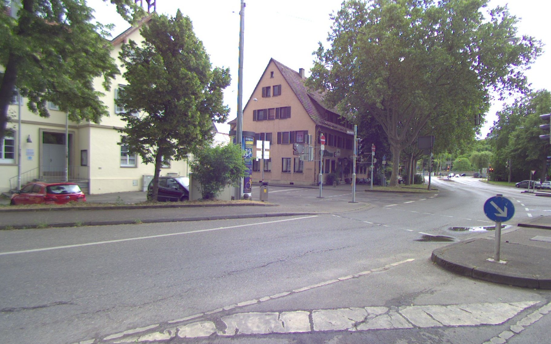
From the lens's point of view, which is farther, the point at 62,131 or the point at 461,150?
the point at 461,150

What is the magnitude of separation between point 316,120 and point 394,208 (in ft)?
68.0

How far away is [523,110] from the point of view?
70.5 metres

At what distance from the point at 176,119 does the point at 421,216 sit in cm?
909

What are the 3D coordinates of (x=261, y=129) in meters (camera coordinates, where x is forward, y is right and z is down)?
(36.25, -1.65, -4.97)

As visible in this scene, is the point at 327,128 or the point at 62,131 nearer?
the point at 62,131

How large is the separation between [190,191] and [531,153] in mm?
67793

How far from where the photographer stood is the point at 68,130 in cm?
2169

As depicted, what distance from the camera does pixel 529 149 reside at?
56209mm

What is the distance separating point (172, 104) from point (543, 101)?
244 ft

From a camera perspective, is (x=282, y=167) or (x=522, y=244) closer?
(x=522, y=244)

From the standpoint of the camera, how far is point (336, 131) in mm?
37422

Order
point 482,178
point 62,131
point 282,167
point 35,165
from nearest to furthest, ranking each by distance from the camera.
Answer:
1. point 35,165
2. point 62,131
3. point 282,167
4. point 482,178

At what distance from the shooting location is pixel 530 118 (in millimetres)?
57140

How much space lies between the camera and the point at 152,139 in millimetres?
10206

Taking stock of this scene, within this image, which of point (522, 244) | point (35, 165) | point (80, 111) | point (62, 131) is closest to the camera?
point (522, 244)

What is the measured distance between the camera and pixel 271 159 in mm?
35471

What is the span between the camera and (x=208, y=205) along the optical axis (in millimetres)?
10751

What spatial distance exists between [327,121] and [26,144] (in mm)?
28294

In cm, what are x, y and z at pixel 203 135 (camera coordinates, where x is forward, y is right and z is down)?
(1184, -284, -137)

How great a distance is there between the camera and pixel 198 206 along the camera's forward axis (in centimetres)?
1047

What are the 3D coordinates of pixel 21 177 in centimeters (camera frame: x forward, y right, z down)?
(2000, -1668, 33)

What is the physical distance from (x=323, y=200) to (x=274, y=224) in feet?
26.7
